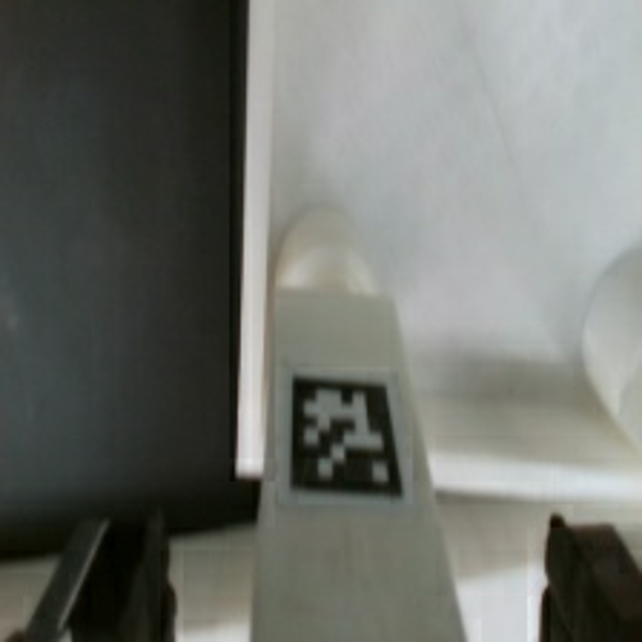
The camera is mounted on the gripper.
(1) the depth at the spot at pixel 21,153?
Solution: 0.139 metres
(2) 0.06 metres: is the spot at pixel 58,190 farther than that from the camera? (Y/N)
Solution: Y
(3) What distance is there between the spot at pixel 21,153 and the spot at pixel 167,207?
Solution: 0.044 metres
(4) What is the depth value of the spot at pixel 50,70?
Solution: 0.136 metres
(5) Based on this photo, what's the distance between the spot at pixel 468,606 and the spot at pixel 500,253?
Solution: 0.069 metres
